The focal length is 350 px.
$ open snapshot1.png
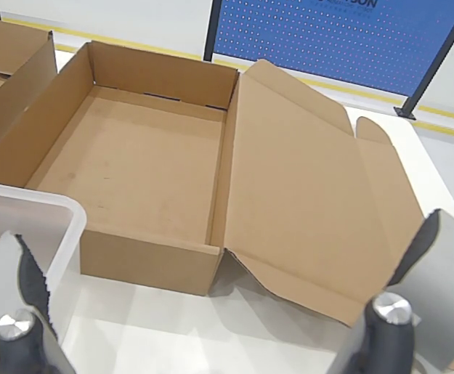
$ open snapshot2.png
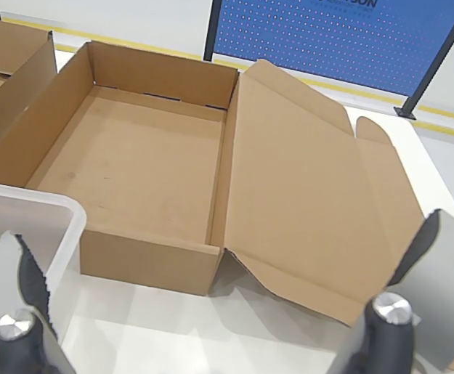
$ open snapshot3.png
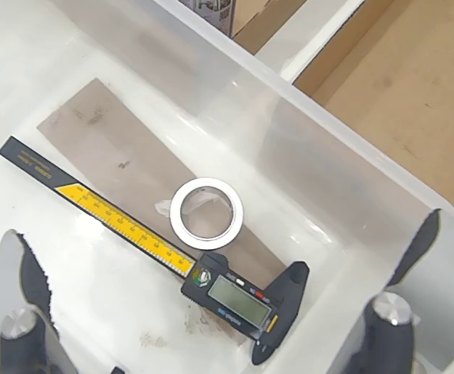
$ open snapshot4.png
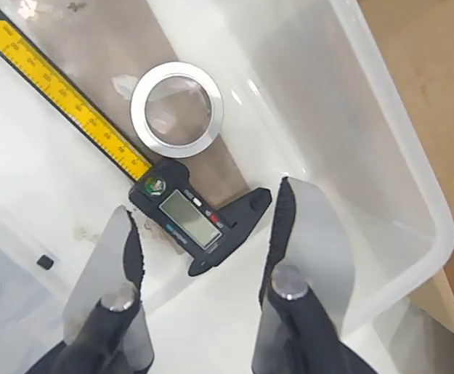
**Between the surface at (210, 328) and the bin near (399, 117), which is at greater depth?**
The surface at (210, 328) lies farther out.

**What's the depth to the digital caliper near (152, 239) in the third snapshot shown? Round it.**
The depth is 23 centimetres.

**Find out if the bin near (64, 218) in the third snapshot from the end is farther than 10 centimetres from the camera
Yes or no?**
Yes.

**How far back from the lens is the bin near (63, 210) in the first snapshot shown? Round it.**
Around 23 centimetres.

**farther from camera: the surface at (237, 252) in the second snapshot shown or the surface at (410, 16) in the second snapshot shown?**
Farther: the surface at (410, 16) in the second snapshot shown

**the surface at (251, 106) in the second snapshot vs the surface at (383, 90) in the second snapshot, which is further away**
That's the surface at (383, 90) in the second snapshot.

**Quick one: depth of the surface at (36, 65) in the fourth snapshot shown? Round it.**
Somewhere near 17 centimetres.

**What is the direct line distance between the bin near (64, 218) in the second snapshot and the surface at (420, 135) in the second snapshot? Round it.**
I get 256 centimetres.

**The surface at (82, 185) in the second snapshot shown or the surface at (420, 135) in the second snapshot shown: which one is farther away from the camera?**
The surface at (420, 135) in the second snapshot shown is farther.

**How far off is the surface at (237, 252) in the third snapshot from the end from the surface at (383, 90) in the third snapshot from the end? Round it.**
Looks like 264 centimetres.

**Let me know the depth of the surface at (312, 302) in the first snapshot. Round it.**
25 centimetres.

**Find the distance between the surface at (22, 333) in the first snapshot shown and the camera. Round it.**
Somewhere near 7 centimetres.

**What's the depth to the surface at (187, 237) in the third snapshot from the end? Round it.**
The depth is 35 centimetres.

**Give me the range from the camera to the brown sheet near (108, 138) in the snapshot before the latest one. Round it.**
About 25 centimetres from the camera.

